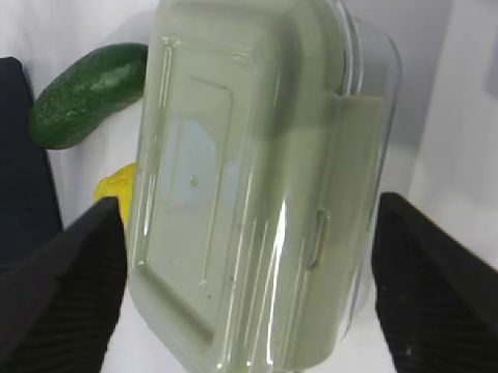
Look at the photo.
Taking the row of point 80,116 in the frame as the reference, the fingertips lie below it.
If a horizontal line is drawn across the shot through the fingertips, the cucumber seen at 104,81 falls above it.
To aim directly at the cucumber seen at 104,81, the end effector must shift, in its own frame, down.
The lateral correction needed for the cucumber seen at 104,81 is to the left.
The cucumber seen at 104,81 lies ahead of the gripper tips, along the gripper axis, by 0.183 metres.
